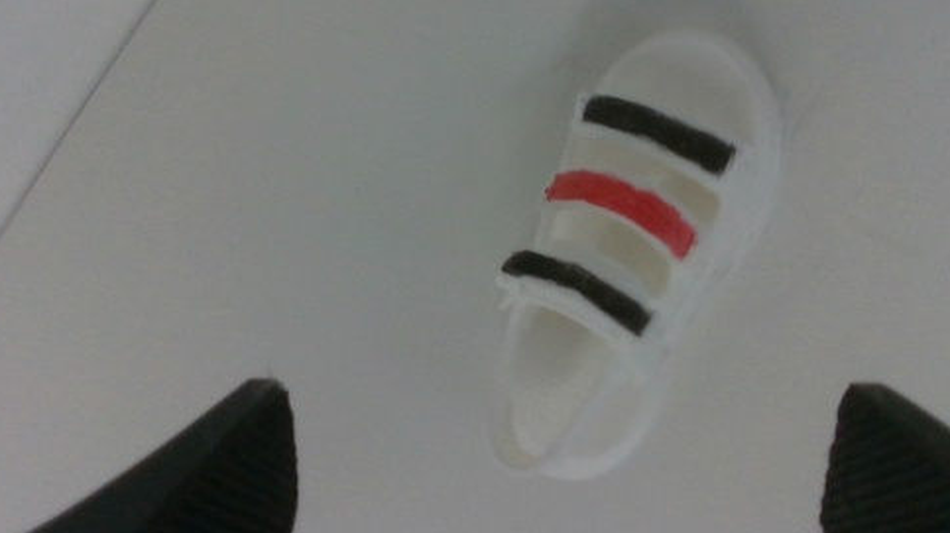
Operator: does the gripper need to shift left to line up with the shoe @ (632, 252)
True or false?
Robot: false
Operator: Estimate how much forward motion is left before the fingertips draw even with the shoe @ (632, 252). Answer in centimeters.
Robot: 10.7
